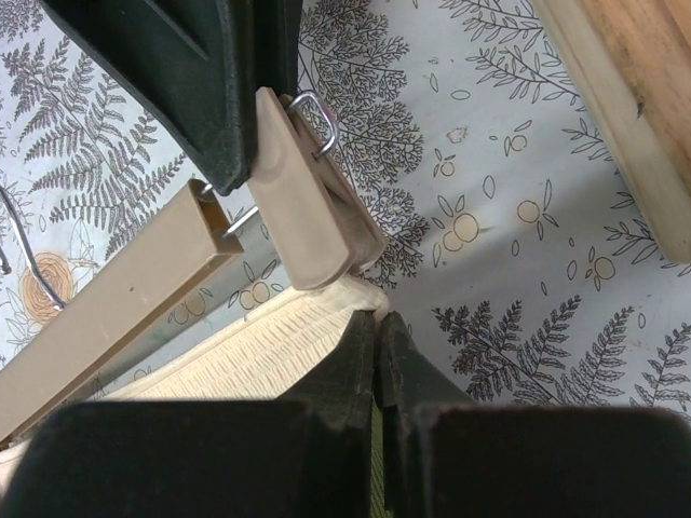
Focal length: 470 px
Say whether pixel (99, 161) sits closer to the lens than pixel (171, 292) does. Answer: No.
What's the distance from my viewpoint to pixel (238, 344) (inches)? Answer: 7
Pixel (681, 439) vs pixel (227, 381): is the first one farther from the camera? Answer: No.
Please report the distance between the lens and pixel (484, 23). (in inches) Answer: 7
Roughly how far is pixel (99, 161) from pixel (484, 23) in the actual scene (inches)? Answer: 8
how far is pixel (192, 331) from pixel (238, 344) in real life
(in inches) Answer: 3
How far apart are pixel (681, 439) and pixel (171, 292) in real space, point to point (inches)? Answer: 6
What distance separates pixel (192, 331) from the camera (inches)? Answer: 9
